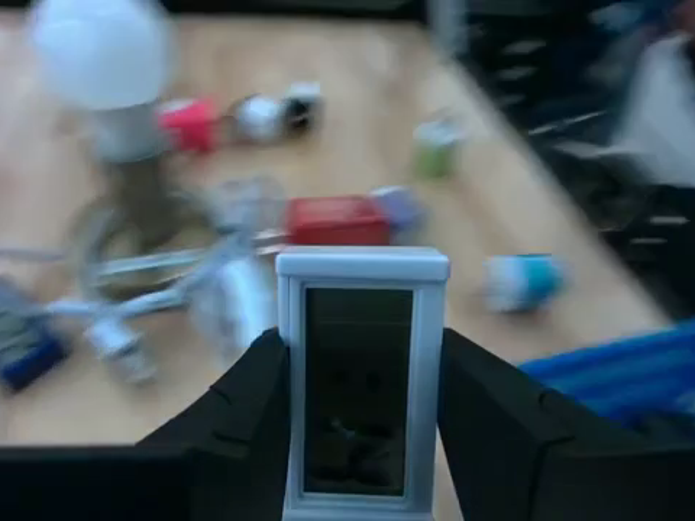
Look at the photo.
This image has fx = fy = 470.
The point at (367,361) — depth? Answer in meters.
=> 0.092
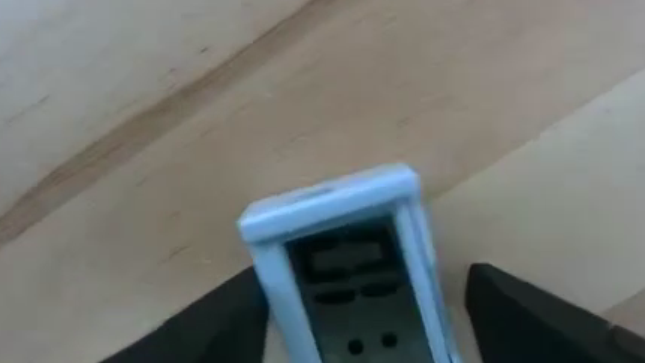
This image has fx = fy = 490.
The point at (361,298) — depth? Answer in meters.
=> 0.086
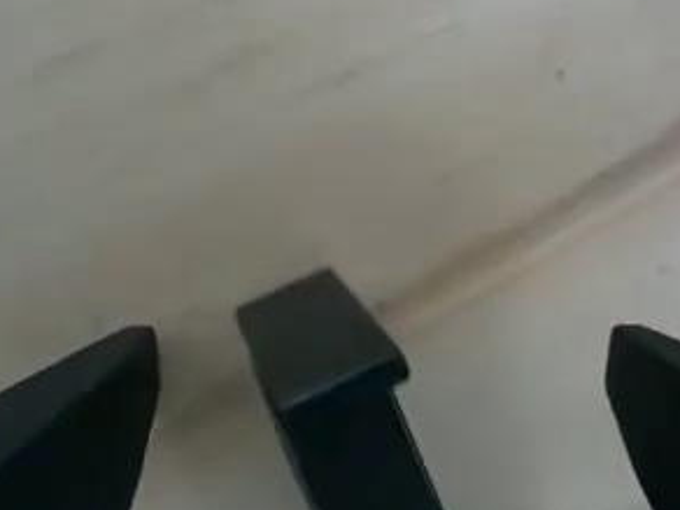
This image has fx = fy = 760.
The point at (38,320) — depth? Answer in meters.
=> 0.105
